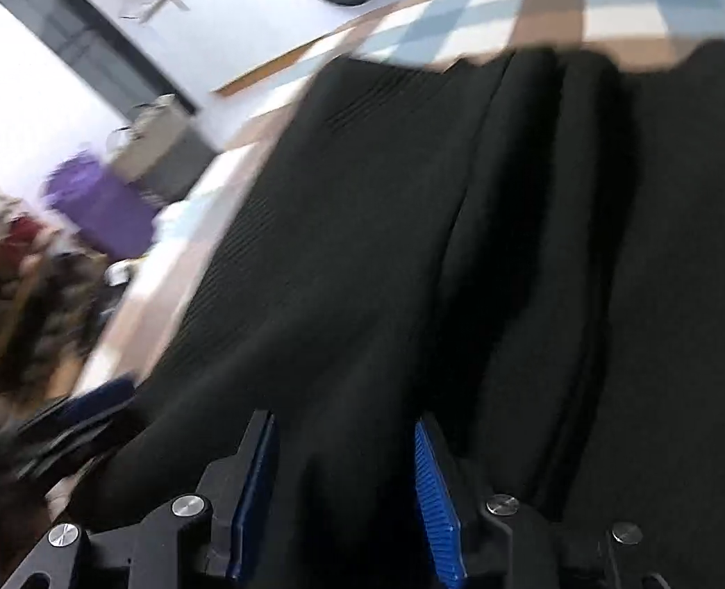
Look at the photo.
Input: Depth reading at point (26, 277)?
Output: 1.21 metres.
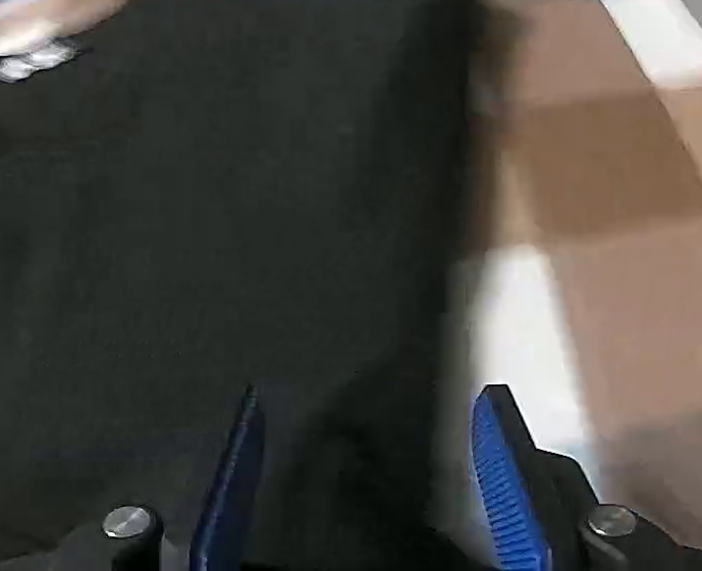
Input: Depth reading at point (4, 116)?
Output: 0.32 metres.
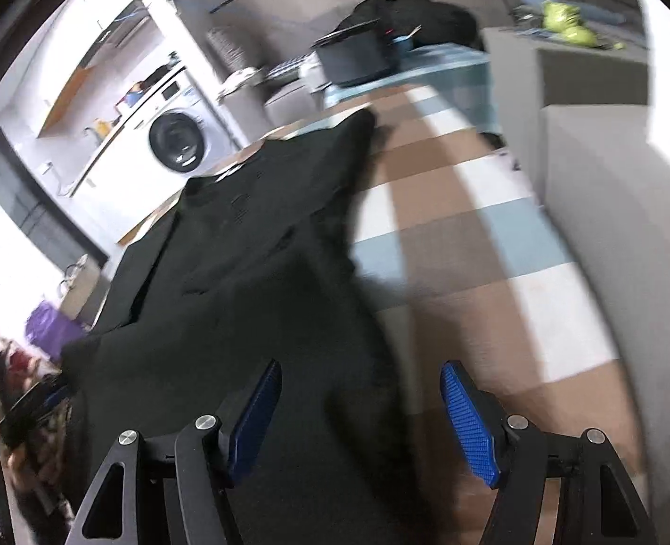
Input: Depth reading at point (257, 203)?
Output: 0.32 metres.
